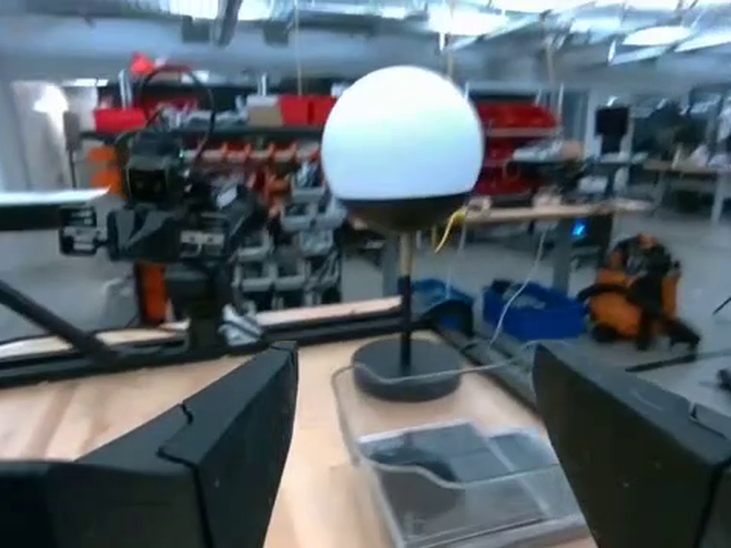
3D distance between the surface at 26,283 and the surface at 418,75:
3.7 m.
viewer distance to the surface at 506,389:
0.6 m.
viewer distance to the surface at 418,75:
0.6 m.
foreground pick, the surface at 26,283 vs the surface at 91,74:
The surface at 26,283.
